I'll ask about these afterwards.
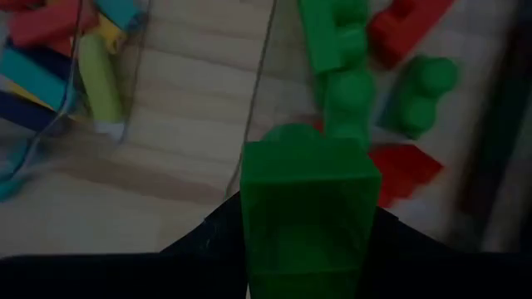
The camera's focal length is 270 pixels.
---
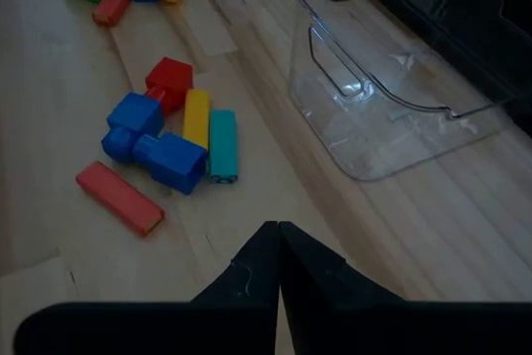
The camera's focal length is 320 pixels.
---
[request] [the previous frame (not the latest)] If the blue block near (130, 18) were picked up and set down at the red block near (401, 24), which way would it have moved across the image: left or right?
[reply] right
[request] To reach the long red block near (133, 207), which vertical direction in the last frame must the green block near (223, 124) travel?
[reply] down
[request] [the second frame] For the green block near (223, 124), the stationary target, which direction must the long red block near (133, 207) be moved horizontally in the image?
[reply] right
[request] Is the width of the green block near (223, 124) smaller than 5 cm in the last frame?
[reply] yes
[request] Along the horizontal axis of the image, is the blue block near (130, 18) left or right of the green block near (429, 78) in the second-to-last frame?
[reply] left
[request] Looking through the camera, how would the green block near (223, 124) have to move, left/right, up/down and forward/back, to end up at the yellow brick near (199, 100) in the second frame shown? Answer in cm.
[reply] 2.4 cm to the left, 2.6 cm up, 1.2 cm forward
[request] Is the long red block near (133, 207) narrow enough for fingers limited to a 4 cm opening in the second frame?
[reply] yes
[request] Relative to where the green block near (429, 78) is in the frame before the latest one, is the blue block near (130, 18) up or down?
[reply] up
